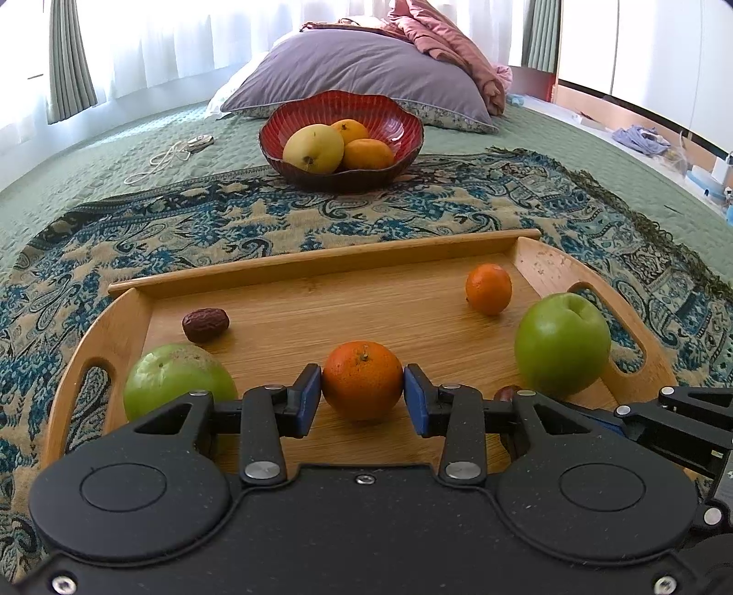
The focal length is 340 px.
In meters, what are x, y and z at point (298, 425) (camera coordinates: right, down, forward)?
(-0.020, 0.043, 0.100)

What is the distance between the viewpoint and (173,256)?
0.284m

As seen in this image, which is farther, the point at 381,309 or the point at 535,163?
the point at 535,163

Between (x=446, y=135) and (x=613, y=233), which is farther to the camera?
(x=446, y=135)

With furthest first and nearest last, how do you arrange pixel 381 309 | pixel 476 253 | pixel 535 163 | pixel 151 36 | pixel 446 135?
pixel 151 36, pixel 446 135, pixel 535 163, pixel 476 253, pixel 381 309

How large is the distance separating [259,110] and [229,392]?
0.815 m

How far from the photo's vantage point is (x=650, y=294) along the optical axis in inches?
9.76

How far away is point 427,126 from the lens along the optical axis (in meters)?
0.704

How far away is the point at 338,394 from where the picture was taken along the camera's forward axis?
0.144m

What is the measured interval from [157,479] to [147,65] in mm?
1672

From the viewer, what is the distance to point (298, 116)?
447 mm

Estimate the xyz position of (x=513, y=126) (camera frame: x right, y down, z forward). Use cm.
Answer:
(39.0, -42.4, 76.1)

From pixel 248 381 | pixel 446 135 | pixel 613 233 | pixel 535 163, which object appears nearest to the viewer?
pixel 248 381

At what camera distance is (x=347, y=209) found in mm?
356

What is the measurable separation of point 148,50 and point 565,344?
169.8cm

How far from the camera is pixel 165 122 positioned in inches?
36.74

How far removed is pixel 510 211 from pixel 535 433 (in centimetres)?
33.3

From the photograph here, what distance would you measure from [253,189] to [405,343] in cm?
28.7

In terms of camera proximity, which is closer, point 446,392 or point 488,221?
point 446,392

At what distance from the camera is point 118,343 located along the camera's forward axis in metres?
0.183

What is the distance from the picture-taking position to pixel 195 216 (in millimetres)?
344

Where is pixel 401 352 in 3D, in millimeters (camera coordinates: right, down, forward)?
(23, 39, 203)

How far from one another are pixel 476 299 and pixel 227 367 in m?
0.163
